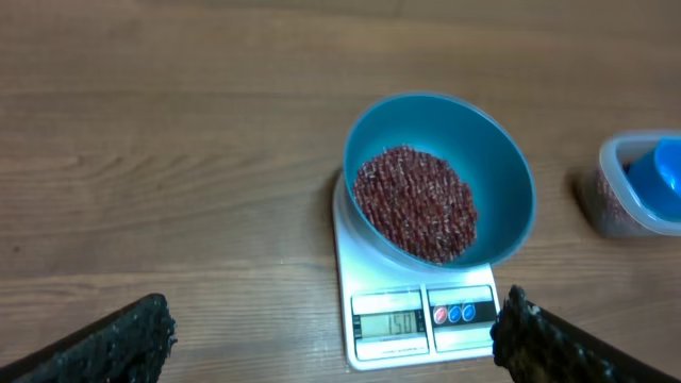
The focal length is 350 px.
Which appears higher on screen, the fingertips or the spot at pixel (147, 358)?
the fingertips
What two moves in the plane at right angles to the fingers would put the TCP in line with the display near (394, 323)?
right 4.7 cm, down 17.1 cm
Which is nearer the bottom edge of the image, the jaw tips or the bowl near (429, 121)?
the jaw tips
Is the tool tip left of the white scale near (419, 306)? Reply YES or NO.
YES
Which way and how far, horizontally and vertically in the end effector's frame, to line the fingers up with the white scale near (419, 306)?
right 7.2 cm, down 16.3 cm
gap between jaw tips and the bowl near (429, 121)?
28.9 cm
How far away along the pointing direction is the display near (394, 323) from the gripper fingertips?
15.6 cm
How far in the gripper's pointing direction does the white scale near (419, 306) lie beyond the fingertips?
16.9 cm
